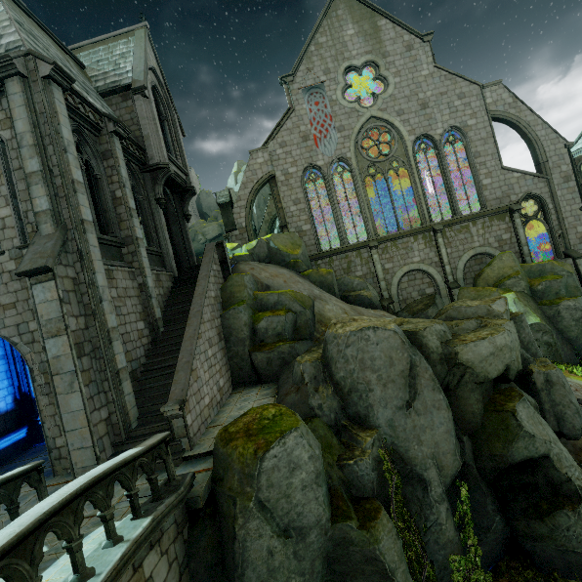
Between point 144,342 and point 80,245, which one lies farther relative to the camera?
point 144,342

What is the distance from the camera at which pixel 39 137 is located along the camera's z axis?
907 cm

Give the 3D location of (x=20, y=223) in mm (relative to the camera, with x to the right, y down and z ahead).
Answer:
(-8566, -2152, 9591)

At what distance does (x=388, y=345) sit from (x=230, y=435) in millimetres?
5076

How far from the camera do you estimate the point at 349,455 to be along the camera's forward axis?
8509 mm

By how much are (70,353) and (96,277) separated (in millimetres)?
2324

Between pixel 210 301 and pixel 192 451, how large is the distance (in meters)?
6.47

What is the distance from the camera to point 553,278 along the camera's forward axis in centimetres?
2033

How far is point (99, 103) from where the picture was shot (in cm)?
1396

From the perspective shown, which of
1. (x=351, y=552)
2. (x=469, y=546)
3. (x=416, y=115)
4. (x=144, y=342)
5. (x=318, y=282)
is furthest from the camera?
(x=416, y=115)

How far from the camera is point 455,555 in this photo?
861 cm

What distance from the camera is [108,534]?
16.0ft

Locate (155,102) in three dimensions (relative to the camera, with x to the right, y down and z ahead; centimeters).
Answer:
(-837, -1167, 1882)

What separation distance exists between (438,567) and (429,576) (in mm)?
780

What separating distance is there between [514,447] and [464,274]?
56.3 feet

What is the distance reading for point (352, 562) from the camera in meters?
7.02

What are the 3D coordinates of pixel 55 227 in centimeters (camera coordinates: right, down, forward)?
(-696, -189, 898)

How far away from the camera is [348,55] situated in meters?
24.2

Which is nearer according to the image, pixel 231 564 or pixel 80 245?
pixel 231 564

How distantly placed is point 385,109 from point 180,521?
27.5m

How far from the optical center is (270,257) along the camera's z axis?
21363 millimetres

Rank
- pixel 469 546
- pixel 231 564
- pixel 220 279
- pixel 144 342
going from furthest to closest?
pixel 220 279 > pixel 144 342 > pixel 469 546 > pixel 231 564

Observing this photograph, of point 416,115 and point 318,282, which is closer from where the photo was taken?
point 318,282
